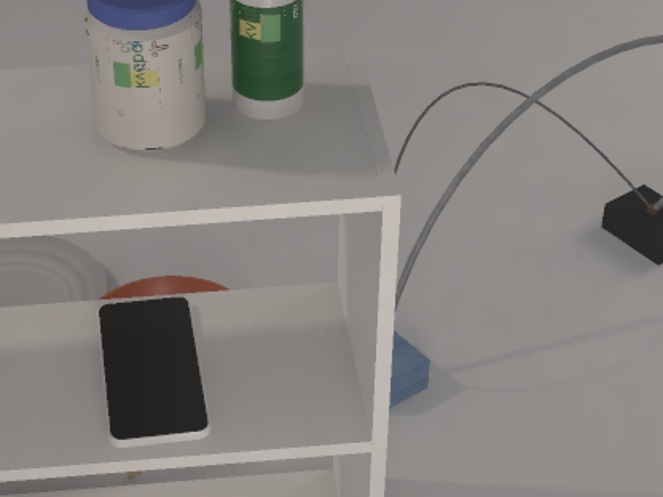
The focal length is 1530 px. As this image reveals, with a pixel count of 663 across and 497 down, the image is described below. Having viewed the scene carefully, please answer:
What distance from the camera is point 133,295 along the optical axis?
1.548 meters

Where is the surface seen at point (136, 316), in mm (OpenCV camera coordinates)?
(-155, 54, 1210)

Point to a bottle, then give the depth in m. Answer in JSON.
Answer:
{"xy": [266, 13], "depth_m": 0.995}

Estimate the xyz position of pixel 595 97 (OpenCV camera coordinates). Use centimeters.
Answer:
(32.2, -18.4, 190.7)

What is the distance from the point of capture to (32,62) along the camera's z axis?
195.9 centimetres

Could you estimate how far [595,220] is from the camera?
1.714m

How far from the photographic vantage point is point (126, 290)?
1.543 m

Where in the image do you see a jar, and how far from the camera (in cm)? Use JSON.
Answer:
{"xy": [145, 54], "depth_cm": 96.2}

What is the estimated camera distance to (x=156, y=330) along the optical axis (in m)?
1.197

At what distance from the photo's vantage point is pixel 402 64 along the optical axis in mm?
1963

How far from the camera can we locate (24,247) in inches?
64.59

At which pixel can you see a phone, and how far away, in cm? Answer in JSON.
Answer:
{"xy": [152, 373], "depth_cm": 115.8}

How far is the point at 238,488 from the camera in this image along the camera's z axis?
4.517 feet
